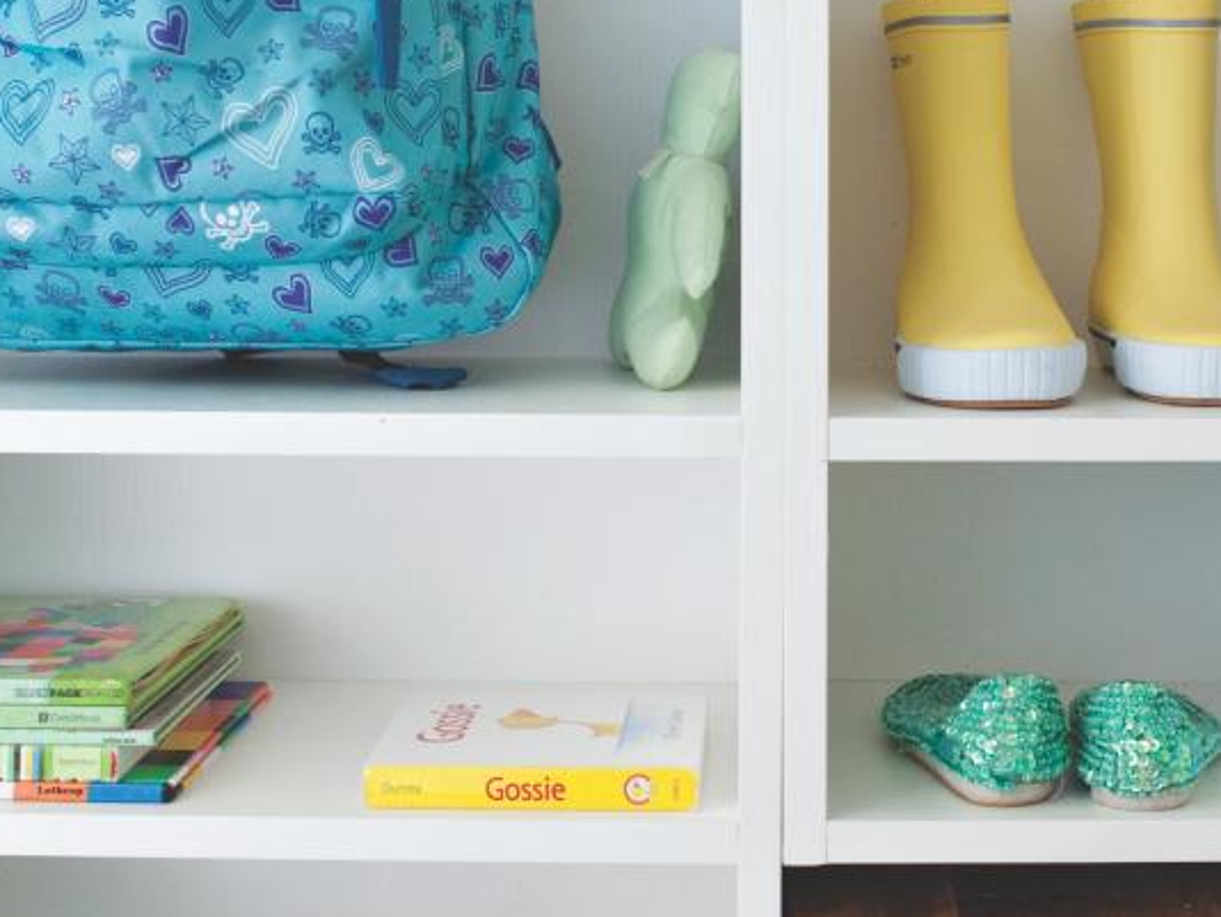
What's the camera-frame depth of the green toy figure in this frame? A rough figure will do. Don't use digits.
one hundred twenty-one centimetres
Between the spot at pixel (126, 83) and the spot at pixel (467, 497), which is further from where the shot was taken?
the spot at pixel (467, 497)
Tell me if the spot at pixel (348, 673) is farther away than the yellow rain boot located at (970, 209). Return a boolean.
true
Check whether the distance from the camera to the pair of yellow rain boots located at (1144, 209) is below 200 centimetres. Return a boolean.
true
